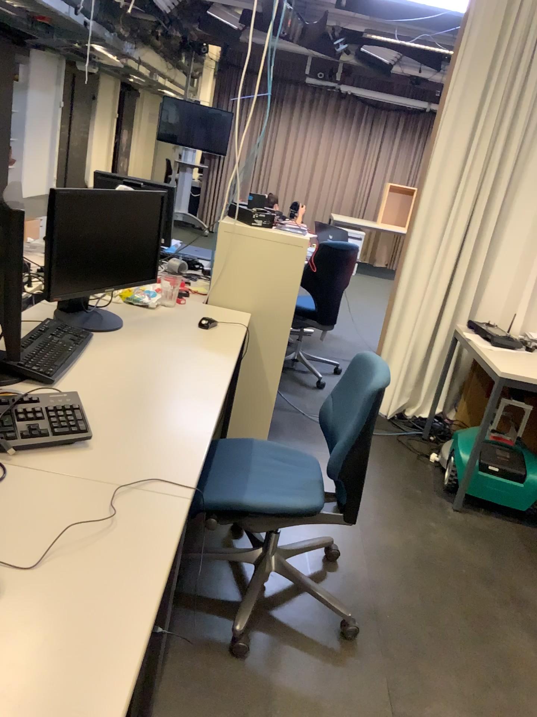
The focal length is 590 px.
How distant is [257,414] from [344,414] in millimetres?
1117

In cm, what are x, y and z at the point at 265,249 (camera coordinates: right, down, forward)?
(-2, -49, 271)

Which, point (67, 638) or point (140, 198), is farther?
point (140, 198)

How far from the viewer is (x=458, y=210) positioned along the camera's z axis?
339 cm

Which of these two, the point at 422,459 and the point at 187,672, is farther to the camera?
the point at 422,459

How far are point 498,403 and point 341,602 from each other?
48.0 inches

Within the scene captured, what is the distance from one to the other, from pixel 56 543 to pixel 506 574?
2.05 meters

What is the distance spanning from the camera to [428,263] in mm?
3482

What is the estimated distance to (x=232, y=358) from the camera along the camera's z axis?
2.17 m

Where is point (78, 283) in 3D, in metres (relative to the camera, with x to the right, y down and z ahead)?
(-0.66, -0.25, 2.06)

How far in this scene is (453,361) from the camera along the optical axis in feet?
12.0

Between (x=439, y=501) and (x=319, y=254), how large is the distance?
1619 millimetres

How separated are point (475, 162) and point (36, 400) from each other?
2801mm

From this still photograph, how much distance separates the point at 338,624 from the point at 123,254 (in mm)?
1514

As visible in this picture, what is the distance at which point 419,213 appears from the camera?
3428 mm

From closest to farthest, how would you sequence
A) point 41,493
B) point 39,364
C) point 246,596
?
point 41,493, point 39,364, point 246,596

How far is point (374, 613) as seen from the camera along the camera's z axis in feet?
6.98

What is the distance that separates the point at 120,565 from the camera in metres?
1.03

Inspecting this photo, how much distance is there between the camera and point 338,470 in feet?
6.28

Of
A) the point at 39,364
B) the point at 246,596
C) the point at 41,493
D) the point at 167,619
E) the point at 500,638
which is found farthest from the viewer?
the point at 500,638

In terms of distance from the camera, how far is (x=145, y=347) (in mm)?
2105

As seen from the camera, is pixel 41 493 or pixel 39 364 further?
pixel 39 364

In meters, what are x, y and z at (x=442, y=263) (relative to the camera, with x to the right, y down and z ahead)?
(1.01, -0.54, 3.48)
